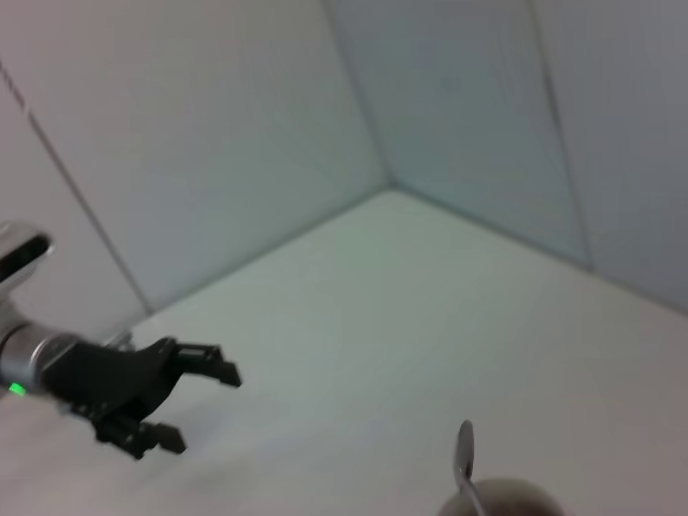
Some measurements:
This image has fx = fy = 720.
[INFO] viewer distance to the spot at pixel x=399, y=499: 20.9 inches
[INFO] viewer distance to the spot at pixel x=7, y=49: 30.0 inches
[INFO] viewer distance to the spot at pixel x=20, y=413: 32.2 inches
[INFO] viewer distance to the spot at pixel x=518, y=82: 24.6 inches
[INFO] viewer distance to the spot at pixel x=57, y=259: 33.8 inches
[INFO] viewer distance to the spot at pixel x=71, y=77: 31.4 inches
